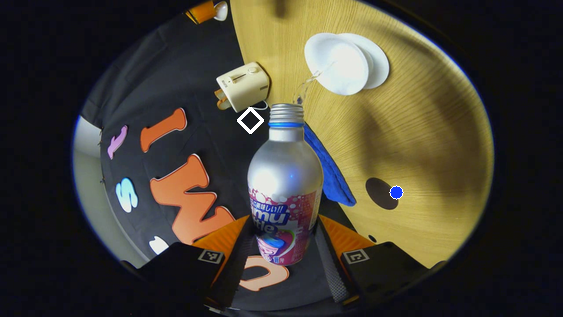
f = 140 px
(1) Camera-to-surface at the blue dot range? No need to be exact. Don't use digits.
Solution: two hundred two millimetres
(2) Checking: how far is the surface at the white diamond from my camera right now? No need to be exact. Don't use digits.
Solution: five hundred fifty-eight millimetres
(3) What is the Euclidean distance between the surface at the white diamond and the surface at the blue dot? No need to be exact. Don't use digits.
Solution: five hundred sixty-nine millimetres
